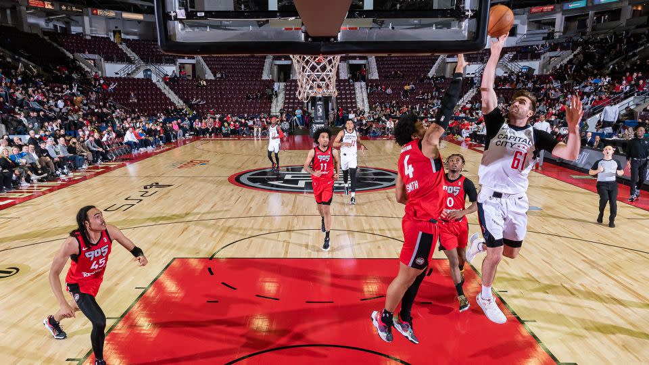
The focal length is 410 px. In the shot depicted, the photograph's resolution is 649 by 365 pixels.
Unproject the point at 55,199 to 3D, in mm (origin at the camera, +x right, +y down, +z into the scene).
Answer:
(-6084, 390, 9195)

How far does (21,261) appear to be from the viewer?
5664 mm

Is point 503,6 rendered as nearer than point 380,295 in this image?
Yes

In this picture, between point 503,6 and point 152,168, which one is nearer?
point 503,6

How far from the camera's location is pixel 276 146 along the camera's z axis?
38.0ft

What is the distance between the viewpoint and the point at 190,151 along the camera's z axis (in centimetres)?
1761

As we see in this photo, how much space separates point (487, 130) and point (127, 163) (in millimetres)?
13330

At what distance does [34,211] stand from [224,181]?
435 cm

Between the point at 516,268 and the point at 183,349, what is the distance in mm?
4249

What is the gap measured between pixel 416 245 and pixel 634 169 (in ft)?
27.0

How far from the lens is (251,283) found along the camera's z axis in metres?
4.87

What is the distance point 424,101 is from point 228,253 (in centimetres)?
2571

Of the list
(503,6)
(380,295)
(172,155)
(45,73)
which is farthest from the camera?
(45,73)

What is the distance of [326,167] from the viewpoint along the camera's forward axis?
5984mm

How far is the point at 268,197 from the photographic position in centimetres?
931

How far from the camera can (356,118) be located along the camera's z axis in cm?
2567

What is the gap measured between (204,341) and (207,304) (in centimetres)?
71

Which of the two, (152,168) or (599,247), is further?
(152,168)

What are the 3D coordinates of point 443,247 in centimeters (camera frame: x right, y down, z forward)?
(123, 68, 420)

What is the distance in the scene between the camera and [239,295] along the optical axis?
15.0ft

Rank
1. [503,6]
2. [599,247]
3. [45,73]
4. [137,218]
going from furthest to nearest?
[45,73], [137,218], [599,247], [503,6]

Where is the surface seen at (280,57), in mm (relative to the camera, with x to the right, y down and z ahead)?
(-3845, -10997, 35812)

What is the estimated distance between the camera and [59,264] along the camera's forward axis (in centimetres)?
321
